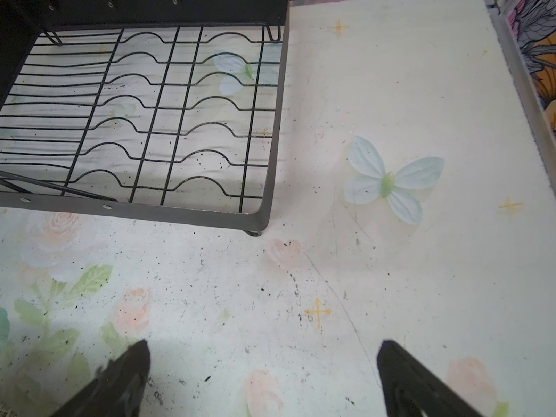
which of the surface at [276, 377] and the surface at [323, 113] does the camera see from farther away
The surface at [323, 113]
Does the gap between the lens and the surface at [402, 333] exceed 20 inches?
No
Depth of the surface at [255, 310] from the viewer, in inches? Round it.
9 inches
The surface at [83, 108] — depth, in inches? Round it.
12 inches
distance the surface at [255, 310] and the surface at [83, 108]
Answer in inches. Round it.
13 inches
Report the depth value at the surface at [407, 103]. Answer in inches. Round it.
12 inches
